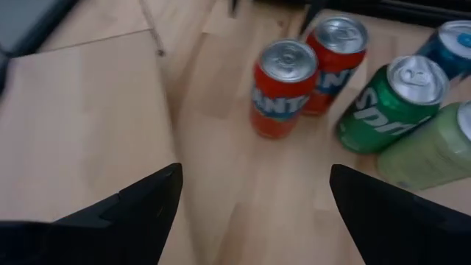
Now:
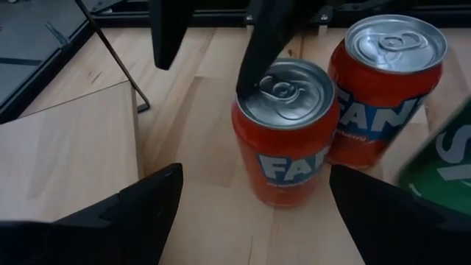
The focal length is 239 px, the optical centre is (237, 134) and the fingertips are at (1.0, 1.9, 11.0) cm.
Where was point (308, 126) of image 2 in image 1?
[298, 83]
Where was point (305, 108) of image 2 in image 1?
[298, 71]
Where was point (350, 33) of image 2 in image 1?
[319, 24]
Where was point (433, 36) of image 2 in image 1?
[363, 32]
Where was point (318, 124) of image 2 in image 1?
[303, 82]
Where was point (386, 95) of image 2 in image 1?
[333, 65]
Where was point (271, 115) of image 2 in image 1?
[278, 73]
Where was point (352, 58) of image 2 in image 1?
[318, 40]
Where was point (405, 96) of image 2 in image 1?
[343, 67]
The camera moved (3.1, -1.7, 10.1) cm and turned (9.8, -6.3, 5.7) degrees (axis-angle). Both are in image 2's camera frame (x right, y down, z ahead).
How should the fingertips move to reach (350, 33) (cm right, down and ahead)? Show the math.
Match in image 1: (319, 24)
Lens distortion: small
With the camera's turn undone = (319, 24) rotated by (-9.8, 6.3, -5.7) degrees = (334, 58)
Parallax in y = 58 − 33 = 25 px
Pixels from centre = 58 − 134 = -76 px
Depth = (focal length × move down − pixels from centre × move ahead) / parallax = (239 × (-1.7) − (-76) × 10.1) / 25 = (-406.3 − (-767.6)) / 25 = 361.3 / 25 = 14.5 cm
Right of the camera ≈ 7.0 cm
Down from the camera ≈ -6.2 cm
From the fingertips = (right, down, depth) − fingertips = (7.0, -6.2, 14.5) − (1.0, 1.9, 11.0) = (6.0, -8.1, 3.5) cm
If I closed now, would that point be between the fingertips? no
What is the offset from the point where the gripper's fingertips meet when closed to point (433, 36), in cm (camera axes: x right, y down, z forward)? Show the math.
Match in image 1: (363, 32)
Lens distortion: small
With the camera's turn undone = (363, 32) rotated by (-9.8, 6.3, -5.7) degrees = (380, 60)
Parallax in x = 380 − 433 = -53 px
Pixels from centre = 380 − 237 = 143 px
Depth = (focal length × move right − pixels from centre × move ahead) / parallax = (239 × 3.1 − 143 × 10.1) / (-53) = (740.9 − 1444.3) / (-53) = -703.4 / (-53) = 13.3 cm
Right of the camera ≈ 11.1 cm
Down from the camera ≈ -5.5 cm
From the fingertips = (right, down, depth) − fingertips = (11.1, -5.5, 13.3) − (1.0, 1.9, 11.0) = (10.1, -7.4, 2.3) cm
If I closed now, would that point be between the fingertips? no
